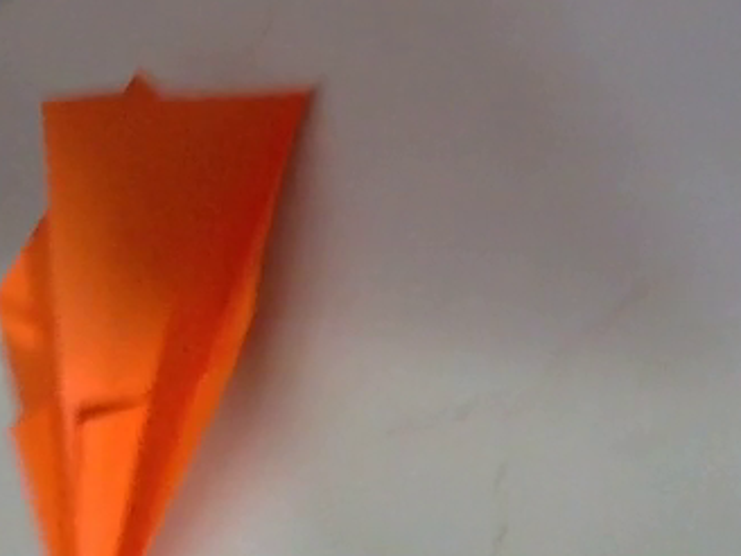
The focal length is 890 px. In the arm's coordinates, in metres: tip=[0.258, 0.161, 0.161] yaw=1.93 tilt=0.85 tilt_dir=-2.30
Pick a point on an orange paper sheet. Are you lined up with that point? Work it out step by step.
Orange paper sheet: at (127, 294)
Where the gripper would land, going straight down: (669, 484)
Error right in the image ≈ -0.149 m
Error up in the image ≈ 0.053 m
Image right, in the arm's axes = (cos(yaw), sin(yaw)) = (cos(1.93), sin(1.93)) = (-0.352, 0.936)
Image up, in the arm's axes = (-sin(yaw), cos(yaw)) = (-0.936, -0.352)
Move = error right × image right + error up × image up = -0.149 × (-0.352, 0.936) + 0.053 × (-0.936, -0.352) = (0.003, -0.158) m
New position = tip + move = (0.258, 0.161) + (0.003, -0.158) = (0.261, 0.003) m
Length of the move = √(0.003² + (-0.158)²) = 0.158 m
Lined up (within 0.02 m)? 0.158 ≥ 0.02, so no
